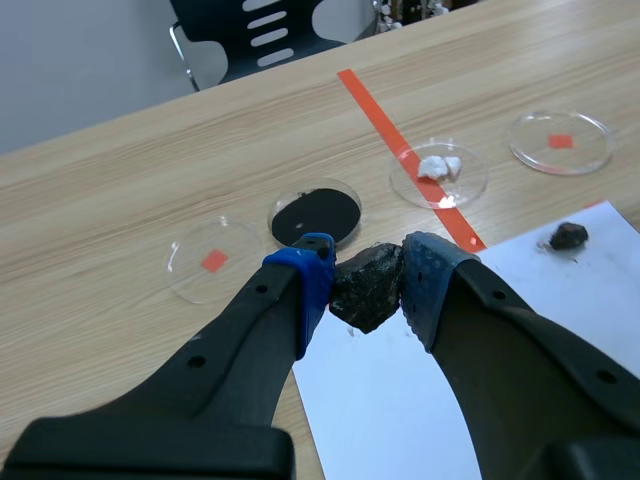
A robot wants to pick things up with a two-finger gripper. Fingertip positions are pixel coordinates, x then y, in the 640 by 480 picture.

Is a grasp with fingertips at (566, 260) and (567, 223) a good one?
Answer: Yes

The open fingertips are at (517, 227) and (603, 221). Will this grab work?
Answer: No

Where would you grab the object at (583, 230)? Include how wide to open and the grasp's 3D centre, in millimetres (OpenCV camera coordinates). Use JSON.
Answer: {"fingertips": [[560, 265], [569, 219]], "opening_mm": 49, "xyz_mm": [195, -5, 314]}

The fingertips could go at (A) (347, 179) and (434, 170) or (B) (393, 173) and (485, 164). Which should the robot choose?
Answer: B

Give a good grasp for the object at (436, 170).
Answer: [[397, 178], [481, 162]]

